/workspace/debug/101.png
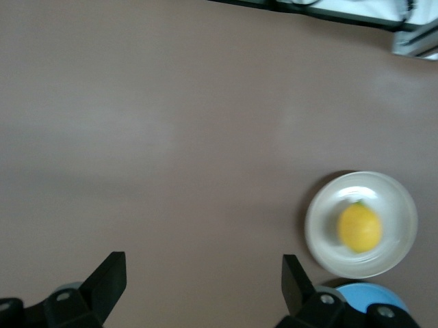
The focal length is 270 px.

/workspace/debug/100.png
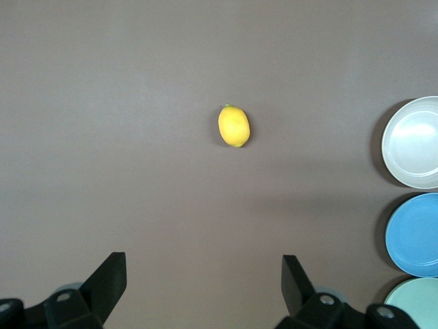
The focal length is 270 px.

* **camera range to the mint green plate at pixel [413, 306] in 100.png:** 60.9cm.
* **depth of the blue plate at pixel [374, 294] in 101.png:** 49.3cm.
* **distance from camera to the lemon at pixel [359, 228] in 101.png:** 43.5cm.
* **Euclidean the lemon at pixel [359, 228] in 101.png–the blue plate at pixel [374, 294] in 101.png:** 16.1cm.
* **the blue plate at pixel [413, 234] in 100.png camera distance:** 59.7cm.
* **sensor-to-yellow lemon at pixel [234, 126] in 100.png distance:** 53.7cm.
